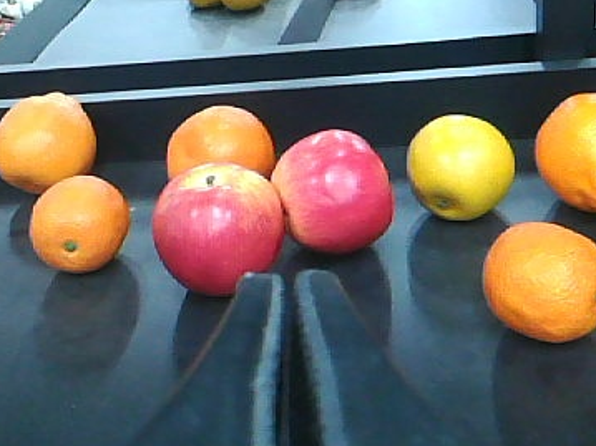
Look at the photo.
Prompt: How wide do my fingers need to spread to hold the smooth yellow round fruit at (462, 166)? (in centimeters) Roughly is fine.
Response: Just about 8 cm.

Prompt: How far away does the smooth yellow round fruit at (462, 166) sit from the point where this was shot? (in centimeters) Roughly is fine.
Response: Depth: 63 cm.

